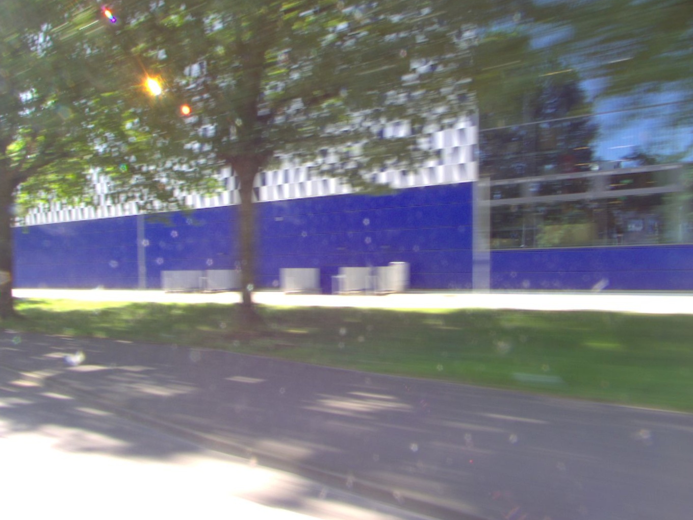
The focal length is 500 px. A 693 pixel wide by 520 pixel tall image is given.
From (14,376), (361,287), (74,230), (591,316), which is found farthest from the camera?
(74,230)

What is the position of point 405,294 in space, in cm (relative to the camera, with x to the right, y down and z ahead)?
(259, 148, 2236)

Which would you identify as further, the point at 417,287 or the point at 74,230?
the point at 74,230

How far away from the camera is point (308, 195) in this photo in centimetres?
2682

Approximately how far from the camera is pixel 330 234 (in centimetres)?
2628

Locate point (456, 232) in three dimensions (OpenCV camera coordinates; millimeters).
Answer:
(5030, -1213, 23295)

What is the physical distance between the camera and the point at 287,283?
24.0 m

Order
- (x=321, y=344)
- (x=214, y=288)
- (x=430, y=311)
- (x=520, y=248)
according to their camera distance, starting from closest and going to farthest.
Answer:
1. (x=321, y=344)
2. (x=430, y=311)
3. (x=520, y=248)
4. (x=214, y=288)

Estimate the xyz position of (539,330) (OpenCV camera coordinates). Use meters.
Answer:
(4.25, 1.50, 11.17)

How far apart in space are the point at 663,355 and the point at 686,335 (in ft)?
8.62

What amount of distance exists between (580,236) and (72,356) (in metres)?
19.1

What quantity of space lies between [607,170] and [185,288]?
21788 mm

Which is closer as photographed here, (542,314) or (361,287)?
(542,314)

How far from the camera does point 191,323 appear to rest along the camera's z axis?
1449 centimetres

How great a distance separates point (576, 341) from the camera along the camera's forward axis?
982cm

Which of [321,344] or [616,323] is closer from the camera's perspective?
[321,344]

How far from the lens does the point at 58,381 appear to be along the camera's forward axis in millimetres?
7214

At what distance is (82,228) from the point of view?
117 ft

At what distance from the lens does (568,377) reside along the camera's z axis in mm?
5895

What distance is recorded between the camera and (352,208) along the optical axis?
1013 inches

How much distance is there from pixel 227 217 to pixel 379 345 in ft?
72.5

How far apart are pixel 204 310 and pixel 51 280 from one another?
26316 mm

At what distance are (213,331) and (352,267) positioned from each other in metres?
14.0
